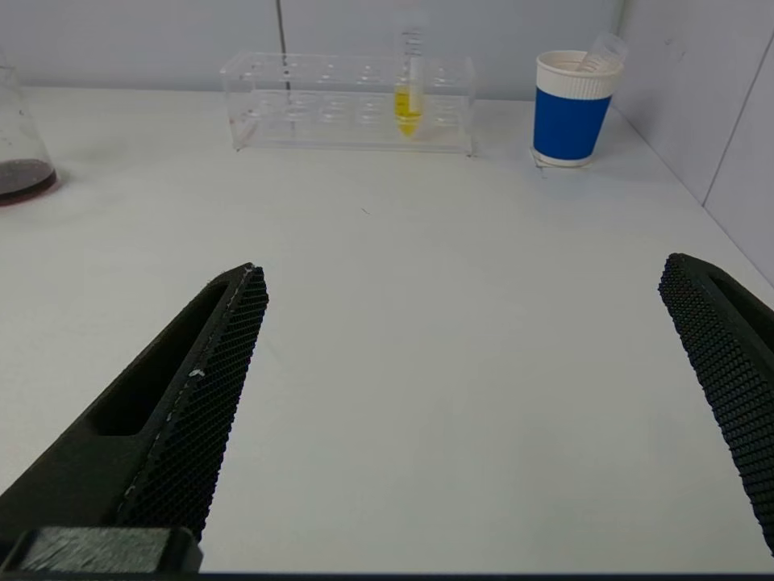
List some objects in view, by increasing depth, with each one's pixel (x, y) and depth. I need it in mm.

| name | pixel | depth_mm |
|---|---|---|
| blue paper cup | [572, 106] | 465 |
| yellow liquid tube | [408, 105] | 502 |

